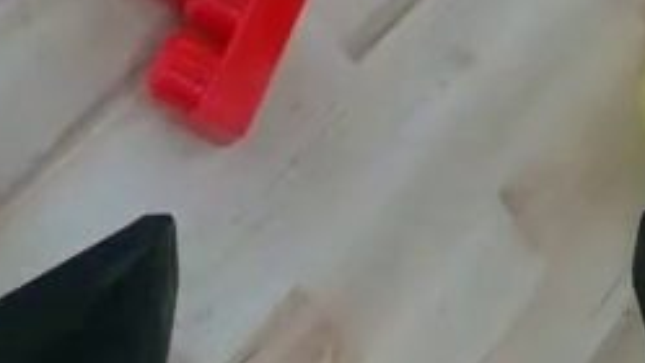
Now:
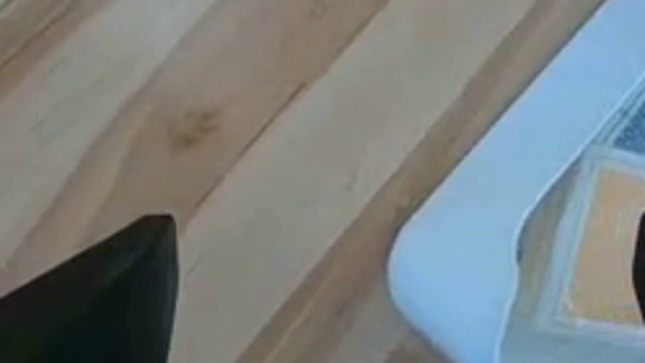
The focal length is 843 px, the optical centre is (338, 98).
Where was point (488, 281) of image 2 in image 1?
out of view
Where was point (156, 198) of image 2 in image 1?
out of view
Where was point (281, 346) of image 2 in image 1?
out of view
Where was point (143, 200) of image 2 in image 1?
out of view
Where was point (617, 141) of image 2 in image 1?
out of view
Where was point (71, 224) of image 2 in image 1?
out of view
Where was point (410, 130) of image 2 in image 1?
out of view
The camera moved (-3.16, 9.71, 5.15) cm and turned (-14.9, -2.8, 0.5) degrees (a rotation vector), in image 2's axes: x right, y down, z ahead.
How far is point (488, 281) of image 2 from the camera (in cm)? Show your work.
Match in image 1: out of view, so can't triangulate
Depth ≈ 24.0 cm
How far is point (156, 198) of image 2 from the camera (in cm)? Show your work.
Match in image 1: out of view, so can't triangulate
Depth ≈ 26.3 cm
